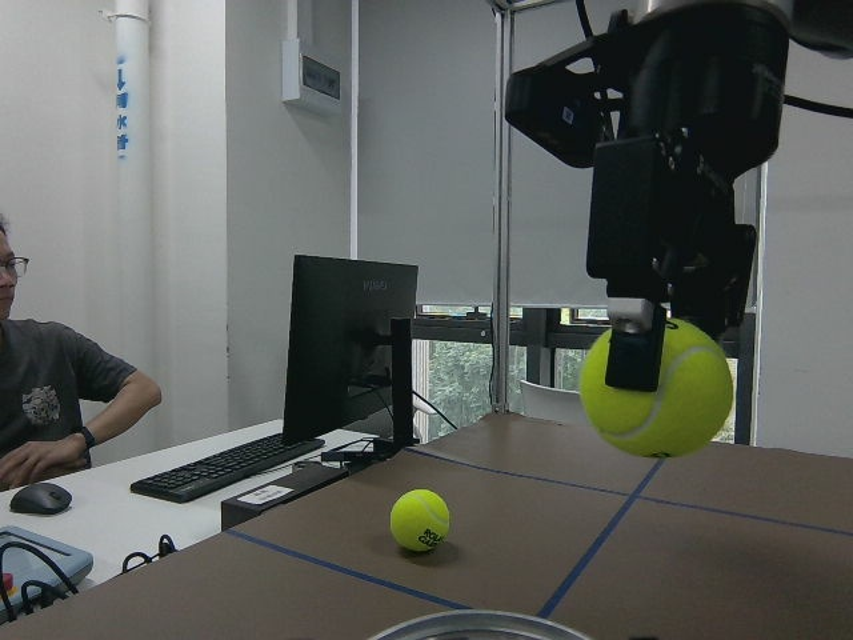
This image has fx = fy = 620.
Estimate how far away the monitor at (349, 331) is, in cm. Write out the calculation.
Physical span ≈ 32.0 cm
Edges: (347, 426), (352, 261)
Span in pixels = sqrt((352 - 347)^2 + (426 - 261)^2) = 165 px
Depth = focal length * physical span / span in pixels = 620 * 32.0 / 165 = 120.2 cm
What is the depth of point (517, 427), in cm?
129.6
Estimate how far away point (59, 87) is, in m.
2.441
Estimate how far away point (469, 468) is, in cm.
101.6
